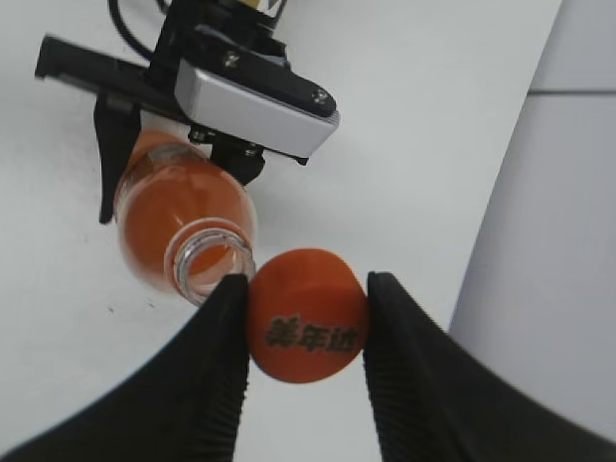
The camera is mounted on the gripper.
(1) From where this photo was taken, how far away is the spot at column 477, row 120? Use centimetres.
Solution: around 50.5 cm
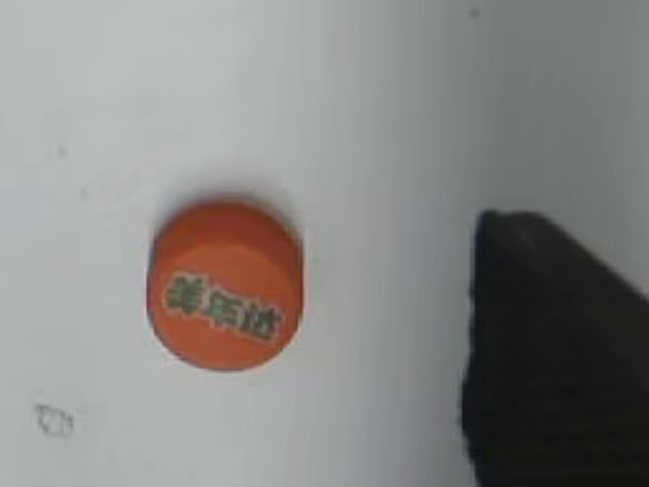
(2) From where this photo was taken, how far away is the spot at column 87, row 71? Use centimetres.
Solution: around 21.4 cm
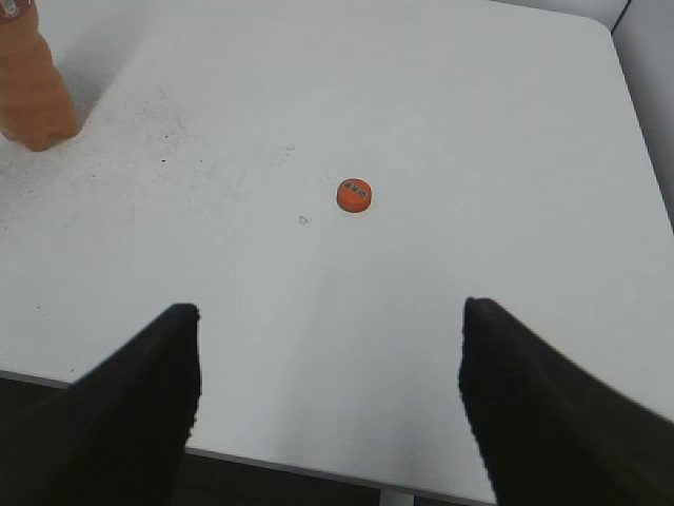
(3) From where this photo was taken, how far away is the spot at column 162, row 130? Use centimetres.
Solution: around 46.6 cm
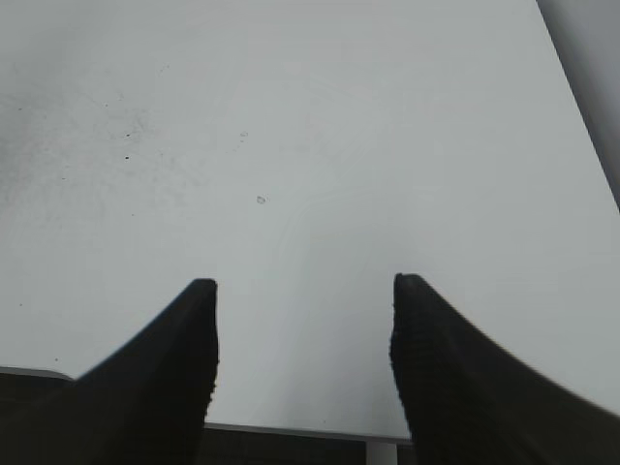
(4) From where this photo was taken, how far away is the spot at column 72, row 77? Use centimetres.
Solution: around 50.5 cm
